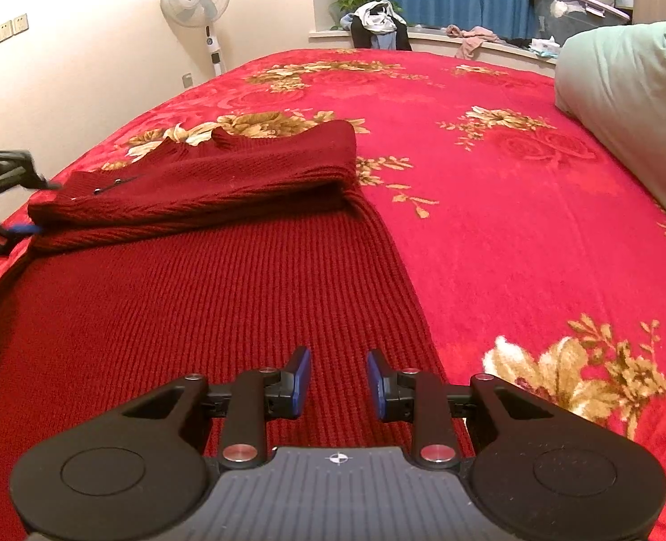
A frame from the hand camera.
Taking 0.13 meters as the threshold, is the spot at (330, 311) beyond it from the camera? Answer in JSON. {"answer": true}
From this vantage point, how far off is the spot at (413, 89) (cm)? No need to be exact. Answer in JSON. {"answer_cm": 70}
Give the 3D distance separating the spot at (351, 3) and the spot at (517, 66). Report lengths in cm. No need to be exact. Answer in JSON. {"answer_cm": 108}
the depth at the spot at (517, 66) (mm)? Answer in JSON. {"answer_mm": 1385}
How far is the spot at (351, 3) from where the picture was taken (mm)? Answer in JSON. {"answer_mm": 1618}
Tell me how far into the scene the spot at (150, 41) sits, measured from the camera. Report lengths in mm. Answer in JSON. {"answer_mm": 1390}
